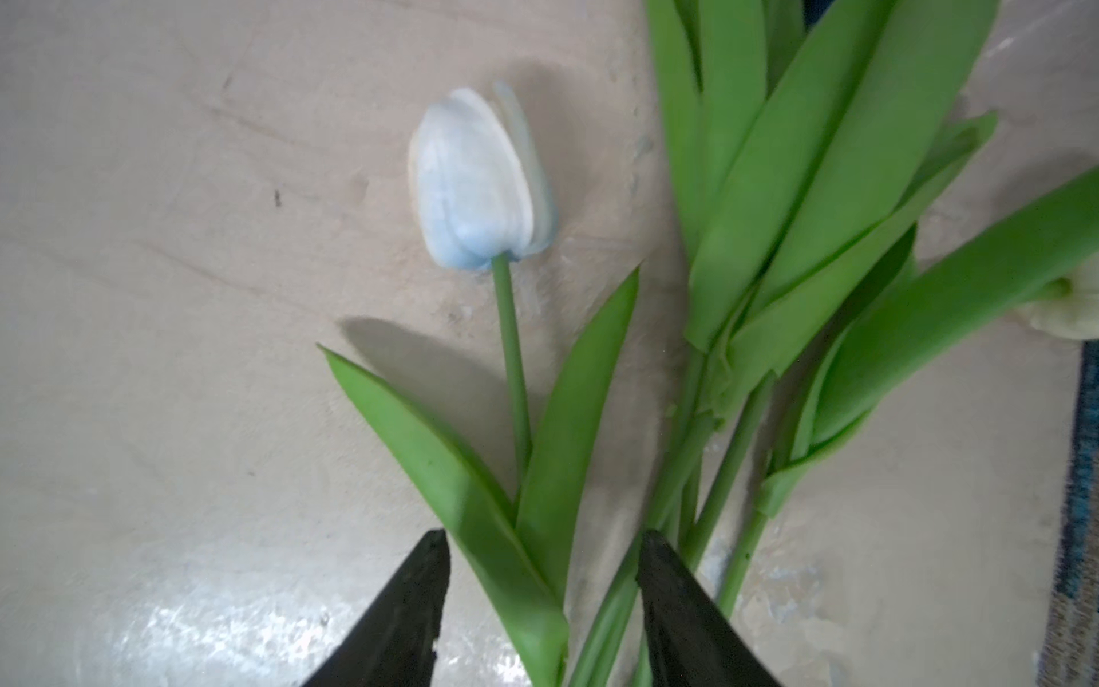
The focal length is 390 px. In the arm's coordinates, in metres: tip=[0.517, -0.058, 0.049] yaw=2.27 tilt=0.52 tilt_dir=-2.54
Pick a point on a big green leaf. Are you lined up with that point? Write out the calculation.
Big green leaf: at (448, 480)
Going straight down, the gripper lands at: (537, 545)
Gap right in the picture ≈ -0.023 m
Gap up in the picture ≈ 0.016 m
Picture right, in the arm's axes = (cos(yaw), sin(yaw)) = (cos(2.27), sin(2.27)) = (-0.644, 0.765)
Picture up, in the arm's axes = (-sin(yaw), cos(yaw)) = (-0.765, -0.644)
Move = gap right × picture right + gap up × picture up = -0.023 × (-0.644, 0.765) + 0.016 × (-0.765, -0.644) = (0.003, -0.028) m
New position = tip + move = (0.517, -0.058) + (0.003, -0.028) = (0.520, -0.086) m
Length of the move = √(0.003² + (-0.028)²) = 0.028 m
Lined up (within 0.02 m)? 0.028 ≥ 0.02, so no
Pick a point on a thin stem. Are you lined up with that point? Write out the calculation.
Thin stem: at (501, 265)
Going straight down, the gripper lands at: (537, 545)
Gap right in the picture ≈ -0.010 m
Gap up in the picture ≈ 0.069 m
Picture right, in the arm's axes = (cos(yaw), sin(yaw)) = (cos(2.27), sin(2.27)) = (-0.644, 0.765)
Picture up, in the arm's axes = (-sin(yaw), cos(yaw)) = (-0.765, -0.644)
Move = gap right × picture right + gap up × picture up = -0.010 × (-0.644, 0.765) + 0.069 × (-0.765, -0.644) = (-0.046, -0.052) m
New position = tip + move = (0.517, -0.058) + (-0.046, -0.052) = (0.471, -0.110) m
Length of the move = √((-0.046)² + (-0.052)²) = 0.069 m
Lined up (within 0.02 m)? 0.069 ≥ 0.02, so no
